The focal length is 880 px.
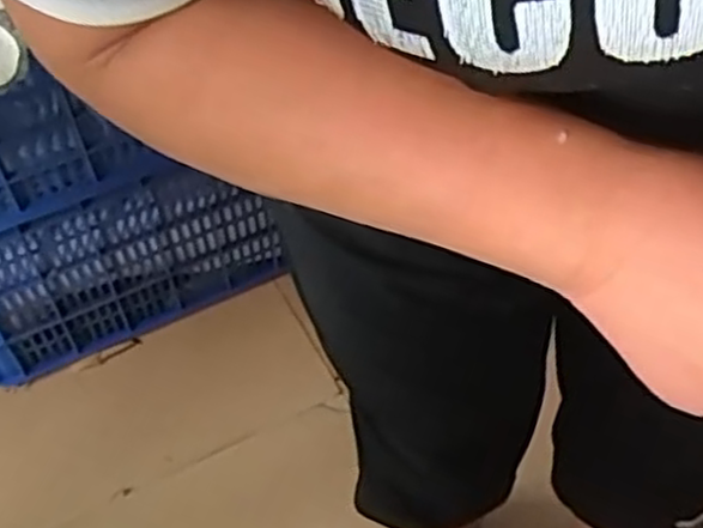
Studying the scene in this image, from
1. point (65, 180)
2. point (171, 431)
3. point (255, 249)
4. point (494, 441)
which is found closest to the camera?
point (494, 441)

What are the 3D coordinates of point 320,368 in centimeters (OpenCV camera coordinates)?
(-4.5, 14.5, 124.1)

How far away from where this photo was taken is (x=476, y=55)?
25.5cm

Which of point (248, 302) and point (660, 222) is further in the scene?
point (248, 302)

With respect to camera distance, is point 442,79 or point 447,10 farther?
point 442,79

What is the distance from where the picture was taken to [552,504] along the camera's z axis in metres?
1.045

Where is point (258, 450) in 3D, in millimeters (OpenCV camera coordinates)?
(-126, 249, 1182)

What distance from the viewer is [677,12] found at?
229 millimetres

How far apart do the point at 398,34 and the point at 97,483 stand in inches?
40.17

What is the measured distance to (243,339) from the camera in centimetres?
126.8

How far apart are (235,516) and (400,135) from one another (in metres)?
0.925

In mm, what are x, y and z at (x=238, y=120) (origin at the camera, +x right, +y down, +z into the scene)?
(-39, -50, 303)

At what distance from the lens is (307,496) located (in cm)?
116.4

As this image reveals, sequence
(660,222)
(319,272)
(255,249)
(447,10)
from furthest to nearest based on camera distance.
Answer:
(255,249), (319,272), (660,222), (447,10)

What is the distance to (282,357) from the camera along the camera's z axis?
124.7 cm

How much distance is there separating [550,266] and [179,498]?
937 millimetres

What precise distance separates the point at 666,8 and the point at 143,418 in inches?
42.51

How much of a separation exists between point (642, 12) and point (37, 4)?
19.1cm

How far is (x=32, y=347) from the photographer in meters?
1.224

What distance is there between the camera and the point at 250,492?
1.153m

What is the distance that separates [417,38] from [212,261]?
1.059m

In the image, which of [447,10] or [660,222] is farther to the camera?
[660,222]

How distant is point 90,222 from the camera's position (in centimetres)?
113.7
